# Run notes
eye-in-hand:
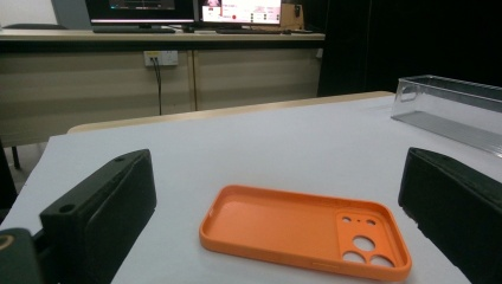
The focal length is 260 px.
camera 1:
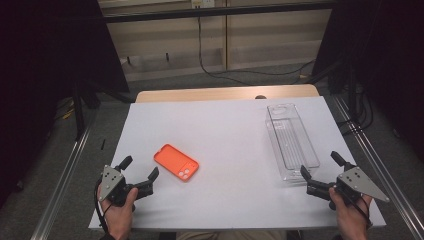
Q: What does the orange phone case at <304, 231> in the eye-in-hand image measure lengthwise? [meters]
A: 0.159 m.
